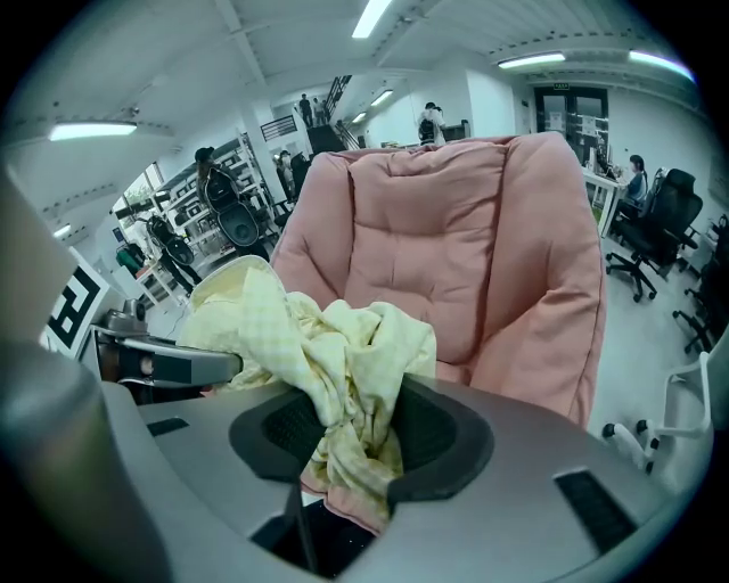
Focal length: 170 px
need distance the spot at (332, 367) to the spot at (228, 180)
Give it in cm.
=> 223.3 centimeters
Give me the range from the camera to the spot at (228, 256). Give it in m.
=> 2.627 meters
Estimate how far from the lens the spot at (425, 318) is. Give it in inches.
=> 14.6 inches
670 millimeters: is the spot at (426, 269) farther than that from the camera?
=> no
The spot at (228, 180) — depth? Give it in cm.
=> 137.0 centimeters
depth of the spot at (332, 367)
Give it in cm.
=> 8.2 centimeters
